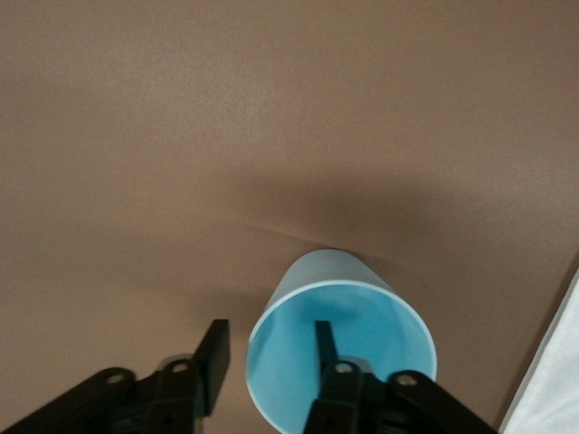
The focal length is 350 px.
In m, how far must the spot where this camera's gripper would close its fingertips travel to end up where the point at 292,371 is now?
0.018

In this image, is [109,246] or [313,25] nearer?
[313,25]

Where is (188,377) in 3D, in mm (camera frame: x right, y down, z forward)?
(-33, 50, 112)

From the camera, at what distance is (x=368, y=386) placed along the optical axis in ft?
0.369

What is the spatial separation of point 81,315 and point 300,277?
0.167 m

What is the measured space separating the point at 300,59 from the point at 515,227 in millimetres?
161

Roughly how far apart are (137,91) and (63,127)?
0.050 metres

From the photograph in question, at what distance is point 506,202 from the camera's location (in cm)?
20.8

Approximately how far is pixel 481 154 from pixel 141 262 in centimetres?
21.7

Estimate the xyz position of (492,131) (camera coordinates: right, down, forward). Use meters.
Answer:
(0.115, -0.052, 0.200)

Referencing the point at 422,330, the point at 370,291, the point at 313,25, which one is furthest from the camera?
the point at 370,291

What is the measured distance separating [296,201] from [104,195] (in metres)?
0.118

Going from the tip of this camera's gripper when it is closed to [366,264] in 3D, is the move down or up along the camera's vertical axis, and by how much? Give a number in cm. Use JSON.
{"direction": "up", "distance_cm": 3.5}

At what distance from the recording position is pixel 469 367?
0.748ft

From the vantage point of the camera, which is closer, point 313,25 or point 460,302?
point 313,25

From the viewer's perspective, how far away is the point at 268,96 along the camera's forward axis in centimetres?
20.0

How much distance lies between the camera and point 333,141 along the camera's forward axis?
20.4cm

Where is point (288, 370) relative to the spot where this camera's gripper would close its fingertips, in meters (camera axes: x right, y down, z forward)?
(0.008, 0.011, 0.006)

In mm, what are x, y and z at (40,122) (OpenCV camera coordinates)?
(-150, -59, 206)

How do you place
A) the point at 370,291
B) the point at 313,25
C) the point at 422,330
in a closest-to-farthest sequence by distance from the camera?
1. the point at 422,330
2. the point at 313,25
3. the point at 370,291

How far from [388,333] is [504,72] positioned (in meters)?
0.158

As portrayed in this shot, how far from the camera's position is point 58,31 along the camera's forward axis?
0.197 meters

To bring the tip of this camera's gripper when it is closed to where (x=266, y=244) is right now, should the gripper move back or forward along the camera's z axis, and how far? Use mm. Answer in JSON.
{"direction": "forward", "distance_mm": 52}

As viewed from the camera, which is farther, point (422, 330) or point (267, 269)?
point (267, 269)

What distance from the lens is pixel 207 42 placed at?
0.643 ft

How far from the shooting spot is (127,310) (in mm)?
227

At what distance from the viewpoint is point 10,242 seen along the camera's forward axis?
0.221 meters
